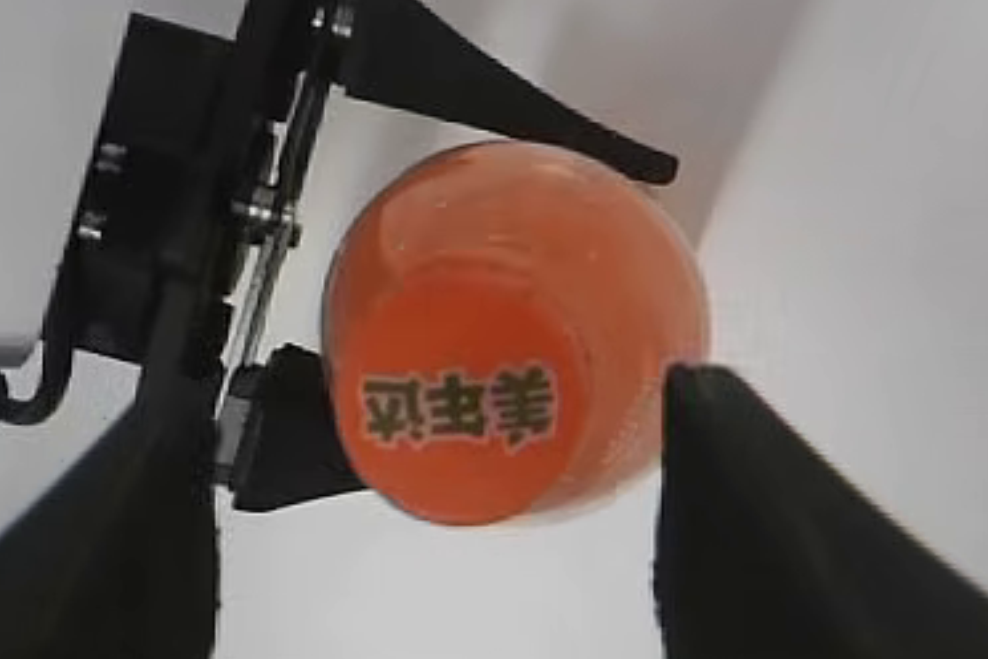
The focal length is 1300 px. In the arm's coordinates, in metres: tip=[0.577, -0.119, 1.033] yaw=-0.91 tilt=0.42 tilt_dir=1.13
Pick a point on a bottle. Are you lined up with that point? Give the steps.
Bottle: at (513, 301)
Spot straight below the gripper: (482, 412)
Gap right in the image ≈ 0.003 m
Gap up in the image ≈ 0.013 m
Image right, in the arm's axes = (cos(yaw), sin(yaw)) = (cos(-0.91), sin(-0.91)) = (0.614, -0.790)
Image up, in the arm's axes = (-sin(yaw), cos(yaw)) = (0.790, 0.614)
Move = gap right × image right + gap up × image up = 0.003 × (0.614, -0.790) + 0.013 × (0.790, 0.614) = (0.012, 0.006) m
Target = tip + move = (0.577, -0.119) + (0.012, 0.006) = (0.589, -0.113) m
Distance to move = √(0.012² + 0.006²) = 0.013 m
Lined up (within 0.02 m)? 0.013 < 0.02, so yes
